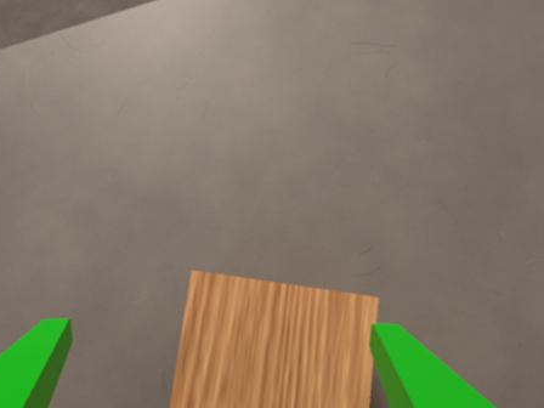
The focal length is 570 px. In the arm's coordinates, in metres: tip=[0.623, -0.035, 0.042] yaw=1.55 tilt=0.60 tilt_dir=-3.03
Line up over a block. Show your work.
Block: at (272, 346)
Where the gripper would land if lowered vertically: (234, 331)
Gap right in the picture ≈ 0.011 m
Gap up in the picture ≈ -0.004 m
Picture right, in the arm's axes = (cos(yaw), sin(yaw)) = (cos(1.55), sin(1.55)) = (0.021, 1.000)
Picture up, in the arm's axes = (-sin(yaw), cos(yaw)) = (-1.000, 0.021)
Move = gap right · picture right + gap up · picture up = 0.011 · (0.021, 1.000) + (-0.004) · (-1.000, 0.021) = (0.004, 0.011) m
Target = tip + move = (0.623, -0.035) + (0.004, 0.011) = (0.627, -0.024) m
Length of the move = √(0.004² + 0.011²) = 0.012 m
Lined up to begin with (within 0.02 m)? 0.012 < 0.02, so yes
